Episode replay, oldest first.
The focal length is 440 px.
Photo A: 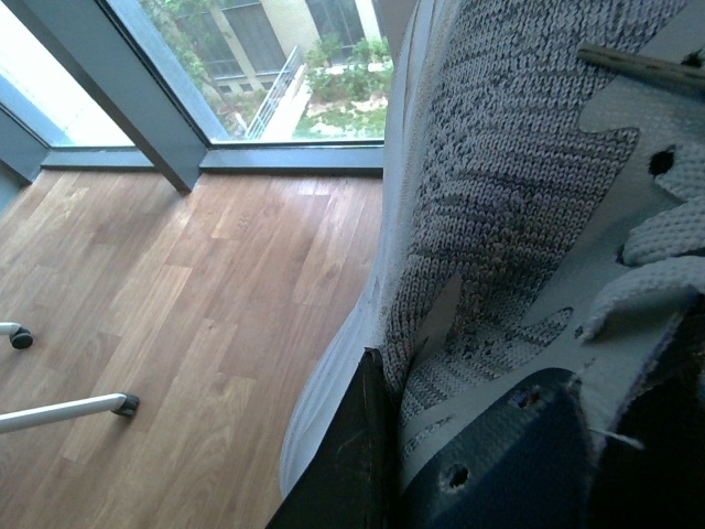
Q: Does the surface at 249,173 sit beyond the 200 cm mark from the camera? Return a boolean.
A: False
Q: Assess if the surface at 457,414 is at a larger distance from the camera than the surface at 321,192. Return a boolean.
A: False
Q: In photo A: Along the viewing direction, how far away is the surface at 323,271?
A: Roughly 102.0 cm.
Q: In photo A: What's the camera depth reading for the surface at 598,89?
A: Roughly 7.6 cm.
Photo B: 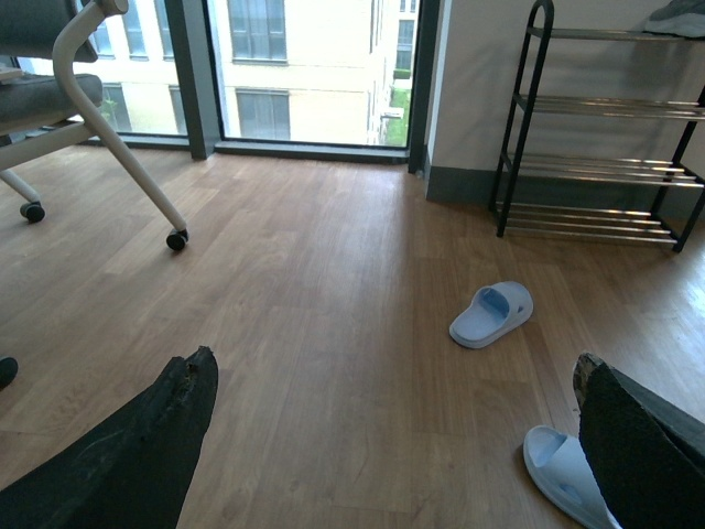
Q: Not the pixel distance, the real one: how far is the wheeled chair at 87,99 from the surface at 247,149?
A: Roughly 101.4 cm.
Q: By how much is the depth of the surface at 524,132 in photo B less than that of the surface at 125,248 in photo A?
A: 18.4 cm.
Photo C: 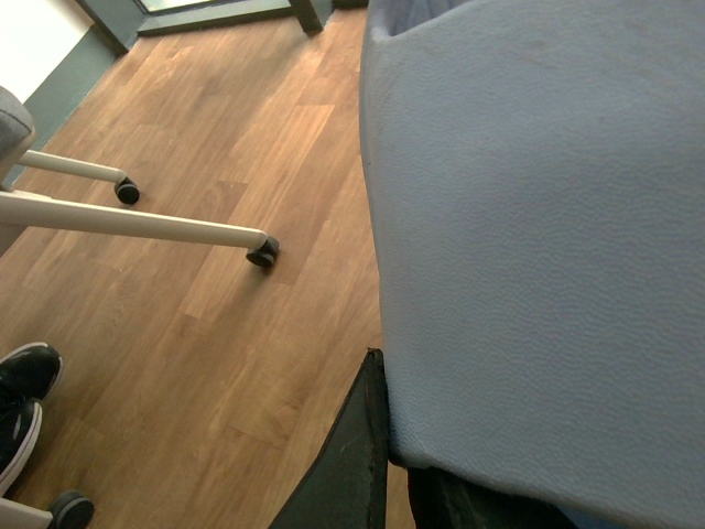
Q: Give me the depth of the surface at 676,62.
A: Roughly 6.1 cm.
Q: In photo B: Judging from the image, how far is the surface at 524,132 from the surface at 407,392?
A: Roughly 73.2 cm.
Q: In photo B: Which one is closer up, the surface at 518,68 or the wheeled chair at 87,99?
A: The wheeled chair at 87,99.
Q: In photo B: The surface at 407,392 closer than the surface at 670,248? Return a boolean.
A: True
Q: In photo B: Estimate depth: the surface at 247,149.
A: Roughly 183.6 cm.
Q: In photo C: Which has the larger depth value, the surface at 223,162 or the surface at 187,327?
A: The surface at 223,162.
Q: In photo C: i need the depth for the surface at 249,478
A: Roughly 59.8 cm.
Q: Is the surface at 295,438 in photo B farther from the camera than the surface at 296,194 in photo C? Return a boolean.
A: False
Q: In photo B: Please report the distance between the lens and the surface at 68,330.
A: Roughly 87.7 cm.
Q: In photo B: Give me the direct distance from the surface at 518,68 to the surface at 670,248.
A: Roughly 63.5 cm.
